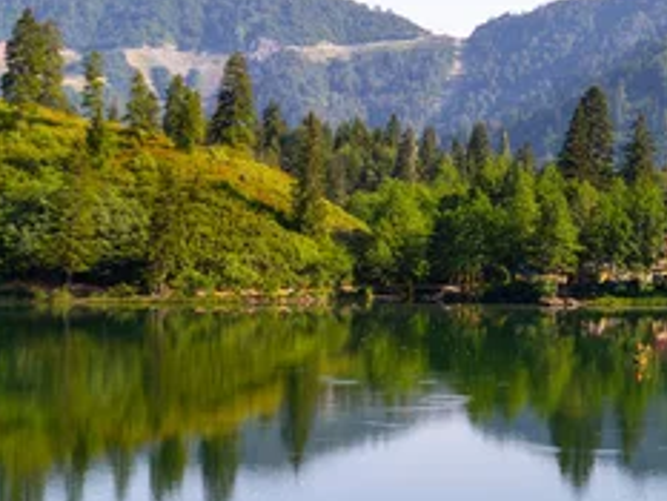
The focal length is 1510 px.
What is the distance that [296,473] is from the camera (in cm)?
4313

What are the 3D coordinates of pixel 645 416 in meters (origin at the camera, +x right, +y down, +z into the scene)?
(11.16, 5.94, 53.91)

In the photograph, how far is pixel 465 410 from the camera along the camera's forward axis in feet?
183

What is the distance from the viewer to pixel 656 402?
57657 millimetres

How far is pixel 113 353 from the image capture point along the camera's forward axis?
72632 mm

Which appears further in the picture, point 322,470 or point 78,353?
point 78,353

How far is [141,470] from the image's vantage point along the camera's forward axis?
42.2m

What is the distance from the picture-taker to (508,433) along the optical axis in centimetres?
5074

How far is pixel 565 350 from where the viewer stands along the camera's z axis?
256 feet

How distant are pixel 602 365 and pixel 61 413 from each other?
28.6 meters

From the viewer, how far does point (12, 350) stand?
2863 inches

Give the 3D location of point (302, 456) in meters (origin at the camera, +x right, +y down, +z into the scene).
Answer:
(-0.96, 6.26, 45.75)

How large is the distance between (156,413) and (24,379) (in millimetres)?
10517

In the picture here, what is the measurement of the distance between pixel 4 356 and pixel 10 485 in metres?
31.5

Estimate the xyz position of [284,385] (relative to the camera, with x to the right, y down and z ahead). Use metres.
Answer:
(-2.01, 5.56, 62.26)

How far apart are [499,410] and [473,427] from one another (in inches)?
170

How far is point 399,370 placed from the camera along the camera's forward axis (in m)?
68.2

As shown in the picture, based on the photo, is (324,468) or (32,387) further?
(32,387)

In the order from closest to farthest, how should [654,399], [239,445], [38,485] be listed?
[38,485]
[239,445]
[654,399]

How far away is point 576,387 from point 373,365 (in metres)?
11.4

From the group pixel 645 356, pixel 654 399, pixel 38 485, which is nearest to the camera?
pixel 38 485

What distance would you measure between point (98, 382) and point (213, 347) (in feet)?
54.3

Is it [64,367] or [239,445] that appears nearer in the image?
[239,445]
